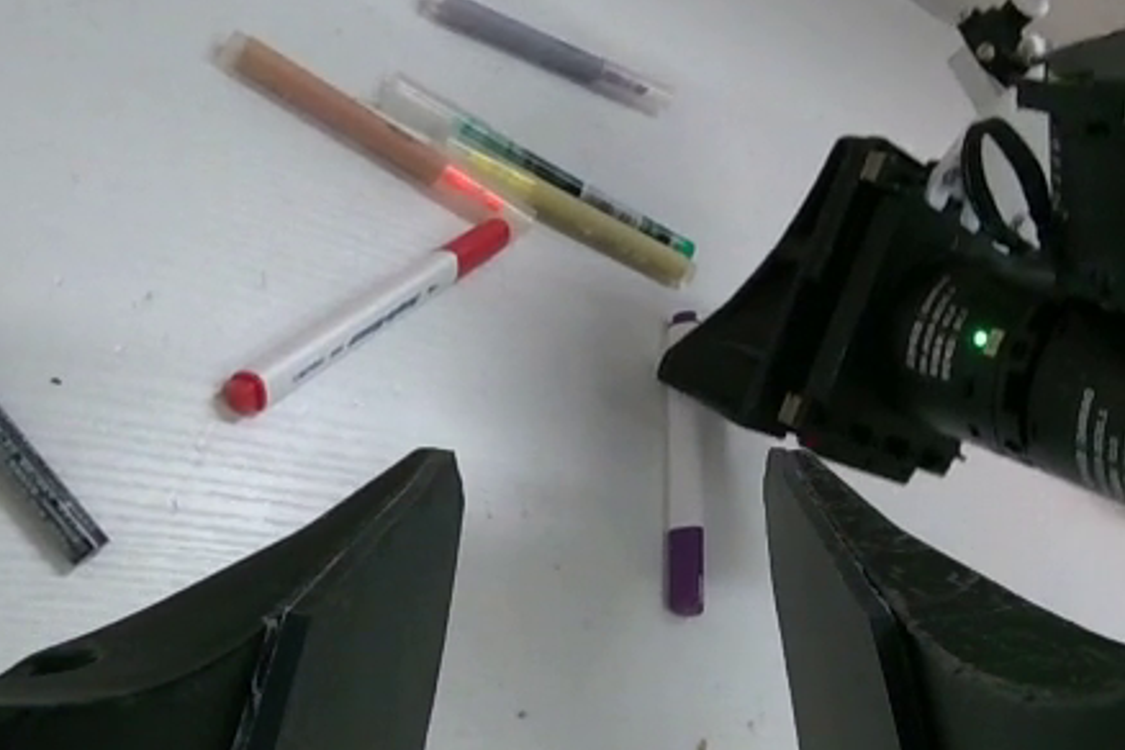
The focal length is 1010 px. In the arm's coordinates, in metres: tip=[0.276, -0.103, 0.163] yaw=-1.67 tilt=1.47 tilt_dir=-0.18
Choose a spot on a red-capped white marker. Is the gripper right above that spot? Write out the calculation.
Red-capped white marker: pixel (353, 324)
Where the gripper would land: (258, 681)
Error right in the image ≈ 0.005 m
Error up in the image ≈ 0.107 m
Image right, in the arm's axes = (cos(yaw), sin(yaw)) = (cos(-1.67), sin(-1.67)) = (-0.099, -0.995)
Image up, in the arm's axes = (-sin(yaw), cos(yaw)) = (0.995, -0.099)
Move = error right · image right + error up · image up = 0.005 · (-0.099, -0.995) + 0.107 · (0.995, -0.099) = (0.106, -0.016) m
New position = tip + move = (0.276, -0.103) + (0.106, -0.016) = (0.382, -0.119) m
Distance to move = √(0.106² + (-0.016)²) = 0.107 m
Lined up (within 0.02 m)? 0.107 ≥ 0.02, so no
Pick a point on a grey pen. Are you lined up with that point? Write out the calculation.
Grey pen: pixel (445, 8)
Where the gripper would land: (258, 681)
Error right in the image ≈ 0.018 m
Error up in the image ≈ 0.261 m
Image right, in the arm's axes = (cos(yaw), sin(yaw)) = (cos(-1.67), sin(-1.67)) = (-0.099, -0.995)
Image up, in the arm's axes = (-sin(yaw), cos(yaw)) = (0.995, -0.099)
Move = error right · image right + error up · image up = 0.018 · (-0.099, -0.995) + 0.261 · (0.995, -0.099) = (0.258, -0.044) m
New position = tip + move = (0.276, -0.103) + (0.258, -0.044) = (0.534, -0.147) m
Distance to move = √(0.258² + (-0.044)²) = 0.262 m
Lined up (within 0.02 m)? 0.262 ≥ 0.02, so no
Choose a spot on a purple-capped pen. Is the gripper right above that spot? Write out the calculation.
Purple-capped pen: pixel (684, 471)
Where the gripper would land: (258, 681)
Error right in the image ≈ 0.143 m
Error up in the image ≈ 0.100 m
Image right, in the arm's axes = (cos(yaw), sin(yaw)) = (cos(-1.67), sin(-1.67)) = (-0.099, -0.995)
Image up, in the arm's axes = (-sin(yaw), cos(yaw)) = (0.995, -0.099)
Move = error right · image right + error up · image up = 0.143 · (-0.099, -0.995) + 0.100 · (0.995, -0.099) = (0.085, -0.152) m
New position = tip + move = (0.276, -0.103) + (0.085, -0.152) = (0.361, -0.255) m
Distance to move = √(0.085² + (-0.152)²) = 0.174 m
Lined up (within 0.02 m)? 0.174 ≥ 0.02, so no
